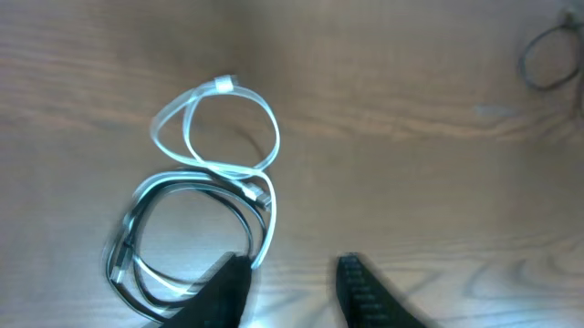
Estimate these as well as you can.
What's the z-distance of the spot at pixel column 18, row 85 from the camera? [cm]
=> 26.4
what depth is the spot at pixel column 438, row 281 at
[cm]
=> 39.2
From the camera's point of view, is the spot at pixel column 255, row 79 more than 48 centimetres away?
=> no
